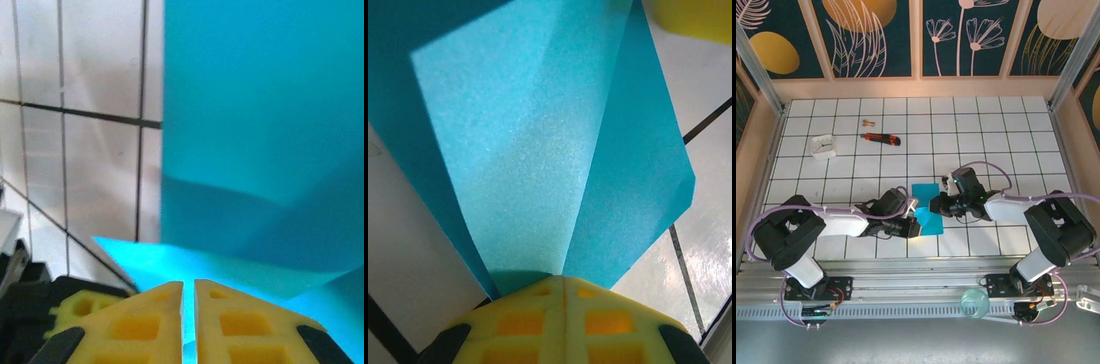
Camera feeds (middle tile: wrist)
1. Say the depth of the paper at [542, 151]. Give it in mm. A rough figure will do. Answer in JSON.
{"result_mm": 86}
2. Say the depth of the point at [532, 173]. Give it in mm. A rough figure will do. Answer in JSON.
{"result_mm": 84}
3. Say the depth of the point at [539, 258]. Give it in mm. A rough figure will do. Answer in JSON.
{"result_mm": 87}
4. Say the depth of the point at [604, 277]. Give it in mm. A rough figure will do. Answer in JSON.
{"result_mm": 104}
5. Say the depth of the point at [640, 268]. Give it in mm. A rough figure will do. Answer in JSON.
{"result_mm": 118}
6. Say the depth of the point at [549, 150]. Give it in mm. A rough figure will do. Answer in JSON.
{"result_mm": 88}
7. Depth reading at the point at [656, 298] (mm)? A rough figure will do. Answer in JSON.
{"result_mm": 125}
